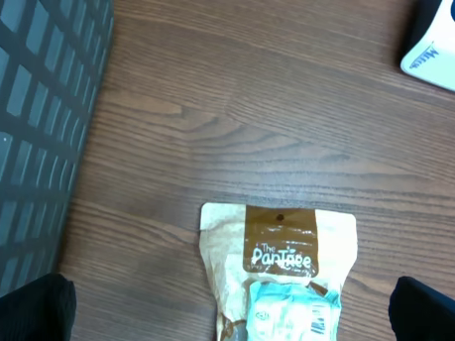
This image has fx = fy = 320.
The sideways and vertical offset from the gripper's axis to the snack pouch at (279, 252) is 1.9 inches right and 4.7 inches down.
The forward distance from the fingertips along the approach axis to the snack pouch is 6.5 inches.
